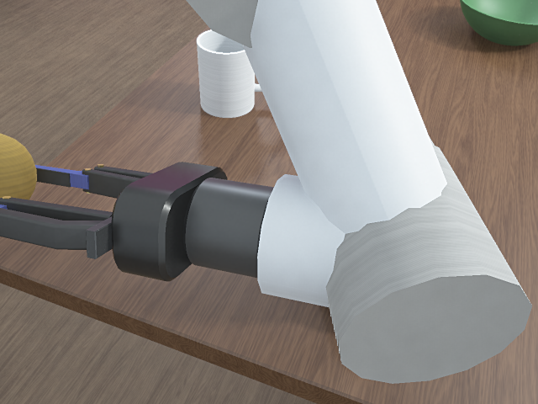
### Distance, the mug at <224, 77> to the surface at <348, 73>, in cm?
40.1 cm

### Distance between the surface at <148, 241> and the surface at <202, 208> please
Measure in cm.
3.4 cm

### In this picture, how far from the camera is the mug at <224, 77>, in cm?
60.2 cm

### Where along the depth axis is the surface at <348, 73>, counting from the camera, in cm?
22.2 cm

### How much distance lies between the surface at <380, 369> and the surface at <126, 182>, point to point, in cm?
20.4 cm

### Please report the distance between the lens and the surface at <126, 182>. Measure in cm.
34.1 cm

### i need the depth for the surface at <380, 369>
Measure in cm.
24.8 cm

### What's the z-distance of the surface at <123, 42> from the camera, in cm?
213.0 cm

